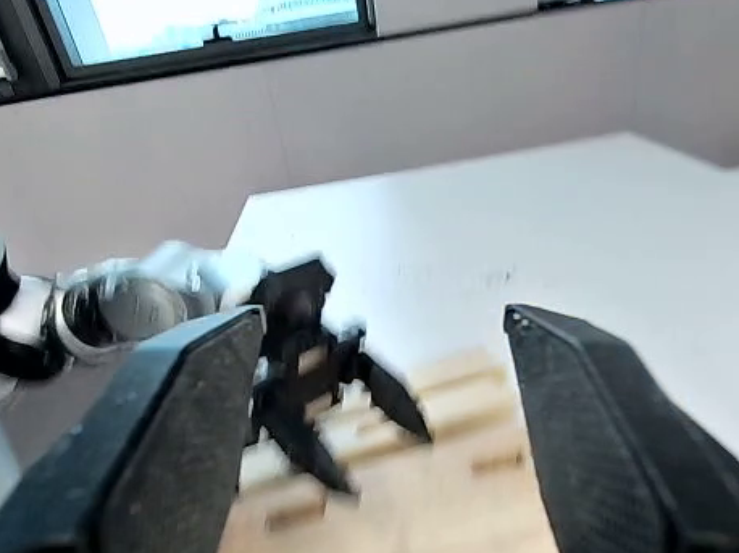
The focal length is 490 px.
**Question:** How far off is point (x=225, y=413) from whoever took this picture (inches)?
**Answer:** 3.2 in.

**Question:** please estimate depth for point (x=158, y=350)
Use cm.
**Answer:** It's roughly 7.6 cm from the lens.

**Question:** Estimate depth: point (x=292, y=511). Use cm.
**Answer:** The camera is 30.7 cm from point (x=292, y=511).

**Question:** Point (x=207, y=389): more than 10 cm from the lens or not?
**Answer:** no

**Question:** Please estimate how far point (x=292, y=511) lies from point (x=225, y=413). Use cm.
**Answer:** Somewhere around 25.8 cm.

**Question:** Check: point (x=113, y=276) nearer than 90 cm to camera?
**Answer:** yes

